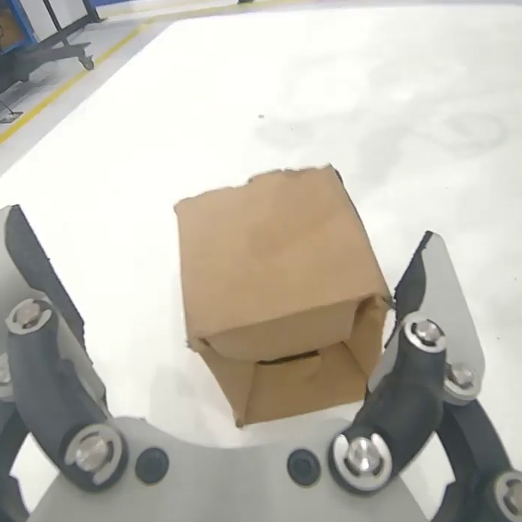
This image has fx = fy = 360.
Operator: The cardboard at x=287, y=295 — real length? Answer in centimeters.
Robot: 11.4 cm.
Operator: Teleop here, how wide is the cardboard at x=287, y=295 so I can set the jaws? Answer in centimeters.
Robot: 6.8 cm.
